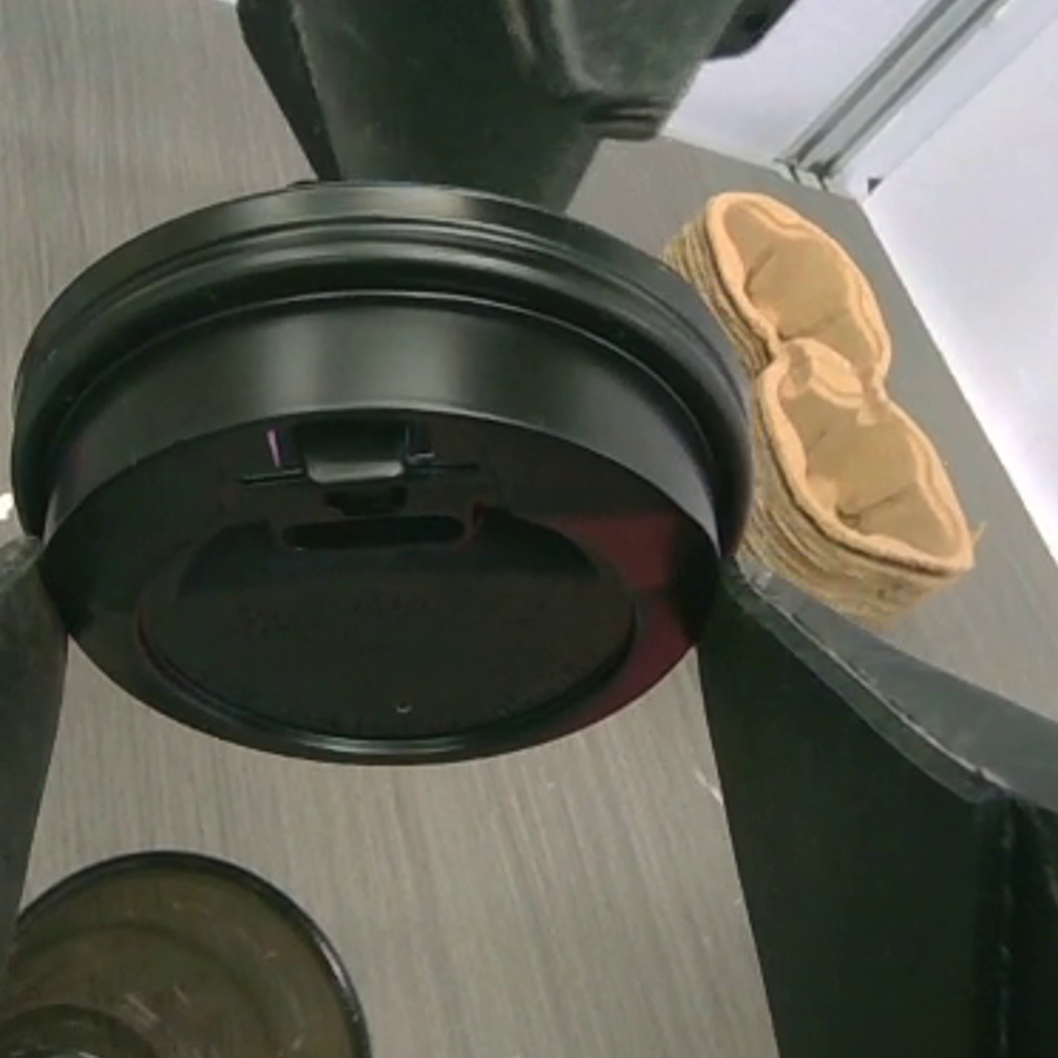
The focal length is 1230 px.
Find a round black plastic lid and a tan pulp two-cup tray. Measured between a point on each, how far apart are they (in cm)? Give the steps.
Round black plastic lid: at (370, 506), depth ≈ 11.7 cm
Tan pulp two-cup tray: at (823, 407), depth ≈ 54.6 cm
Gap in the image plane ≈ 19.0 cm
Depth gap = 54.6 - 11.7 = 42.9 cm
Distance = √(gap in the image plane² + depth gap²) = √(19.0² + 42.9²) = 46.9 cm
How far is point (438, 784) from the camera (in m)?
0.425
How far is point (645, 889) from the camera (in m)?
0.441
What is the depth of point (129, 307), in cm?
11.8
